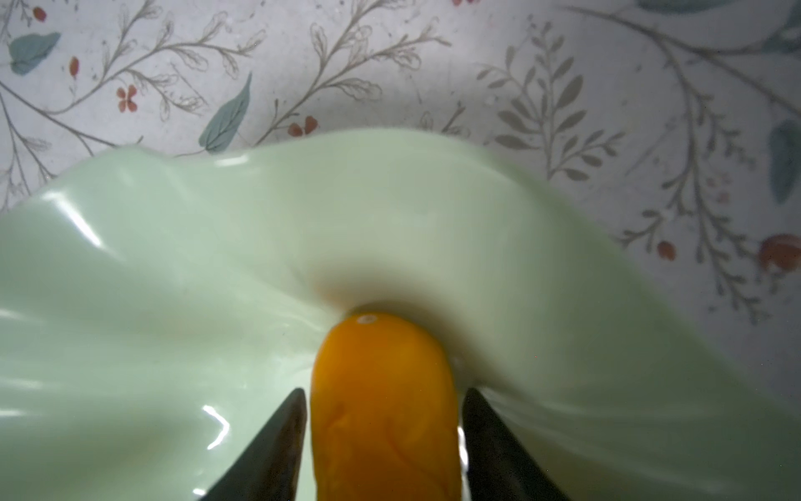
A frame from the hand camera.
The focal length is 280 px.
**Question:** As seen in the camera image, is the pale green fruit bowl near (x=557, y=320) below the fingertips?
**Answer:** no

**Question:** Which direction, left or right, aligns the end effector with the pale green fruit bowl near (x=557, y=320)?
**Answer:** right

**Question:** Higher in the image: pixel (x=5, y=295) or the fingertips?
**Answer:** pixel (x=5, y=295)

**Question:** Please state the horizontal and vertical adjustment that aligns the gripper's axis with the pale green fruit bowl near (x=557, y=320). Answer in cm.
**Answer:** right: 6.1 cm and up: 2.1 cm

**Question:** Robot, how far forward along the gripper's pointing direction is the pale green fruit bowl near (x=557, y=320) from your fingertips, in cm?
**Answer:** ~1.4 cm

